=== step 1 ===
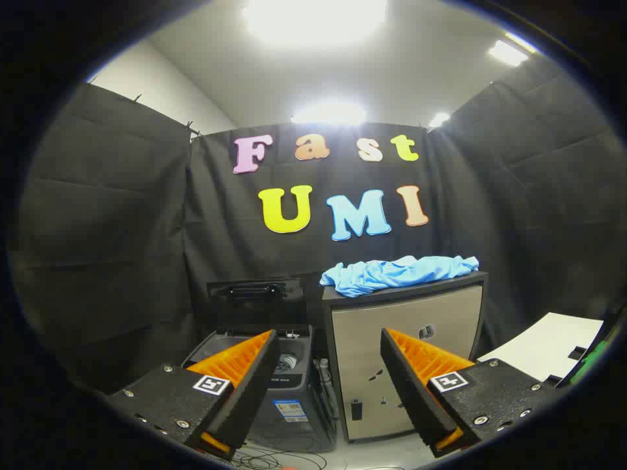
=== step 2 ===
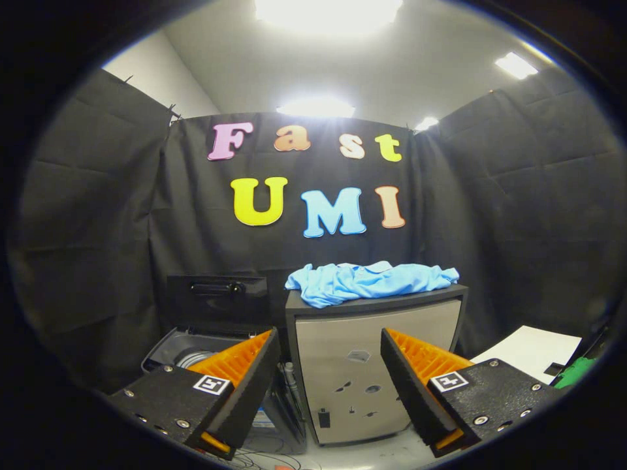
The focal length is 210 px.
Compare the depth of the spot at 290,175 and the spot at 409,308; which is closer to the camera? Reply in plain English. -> Should be the spot at 409,308.
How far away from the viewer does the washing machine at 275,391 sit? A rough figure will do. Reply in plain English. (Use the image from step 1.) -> About 0.3 meters from the camera.
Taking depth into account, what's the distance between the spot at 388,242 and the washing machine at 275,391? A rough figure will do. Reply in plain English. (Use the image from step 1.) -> 1.1 meters
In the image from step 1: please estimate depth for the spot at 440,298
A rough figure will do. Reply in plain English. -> Maybe 0.4 meters.
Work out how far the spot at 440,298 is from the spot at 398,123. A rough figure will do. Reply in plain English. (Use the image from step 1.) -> Roughly 1.7 meters in a straight line.
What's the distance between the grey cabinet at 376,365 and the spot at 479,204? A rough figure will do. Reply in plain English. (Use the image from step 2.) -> Close to 1.1 meters.
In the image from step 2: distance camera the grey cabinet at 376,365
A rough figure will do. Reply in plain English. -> It's about 0.4 meters away.
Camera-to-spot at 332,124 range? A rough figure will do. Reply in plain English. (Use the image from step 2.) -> The depth is 1.3 meters.
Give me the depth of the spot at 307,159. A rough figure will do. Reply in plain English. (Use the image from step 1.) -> It's 1.3 meters away.
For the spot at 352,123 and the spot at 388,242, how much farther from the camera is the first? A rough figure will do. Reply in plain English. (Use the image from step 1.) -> 0.2 meters farther.
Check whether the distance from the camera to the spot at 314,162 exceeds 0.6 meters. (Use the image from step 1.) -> yes
